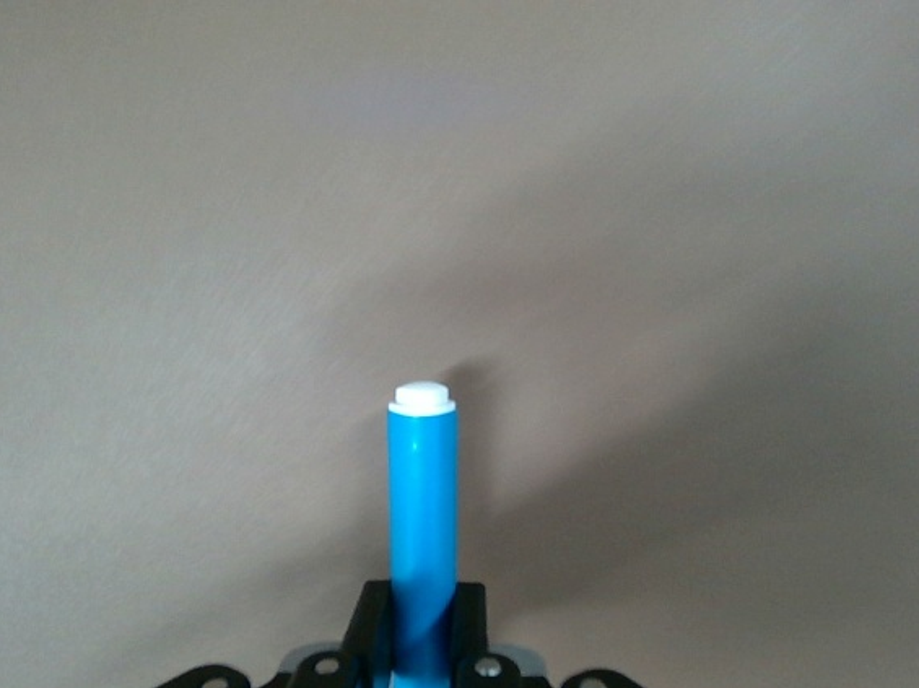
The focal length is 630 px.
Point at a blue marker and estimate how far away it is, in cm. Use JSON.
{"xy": [423, 418], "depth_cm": 13.6}
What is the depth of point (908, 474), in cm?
17.0
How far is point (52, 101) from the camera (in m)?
0.165
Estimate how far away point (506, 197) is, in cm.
16.4
